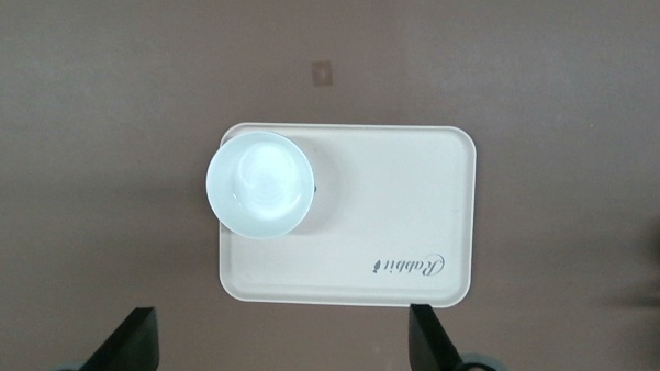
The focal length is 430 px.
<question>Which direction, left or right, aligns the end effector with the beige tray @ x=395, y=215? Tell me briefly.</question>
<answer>Right, judging by the image.</answer>
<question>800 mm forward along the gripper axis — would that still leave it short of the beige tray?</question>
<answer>No</answer>
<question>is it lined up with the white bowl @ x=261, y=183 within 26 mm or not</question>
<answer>No</answer>
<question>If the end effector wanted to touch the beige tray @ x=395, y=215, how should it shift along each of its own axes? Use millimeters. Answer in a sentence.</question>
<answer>It's 111 mm to the right, 45 mm down and 350 mm forward in the gripper's frame.</answer>
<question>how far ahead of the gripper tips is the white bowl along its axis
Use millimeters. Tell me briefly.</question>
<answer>The white bowl: 341 mm.</answer>
